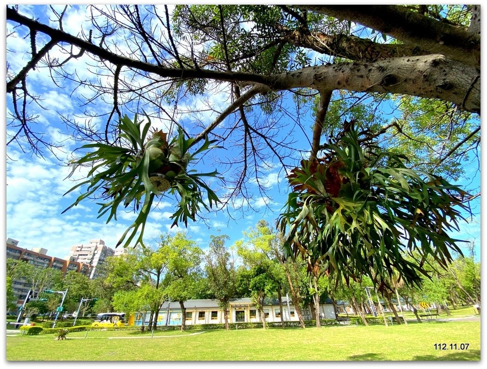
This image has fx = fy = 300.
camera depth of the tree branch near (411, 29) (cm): 186.6
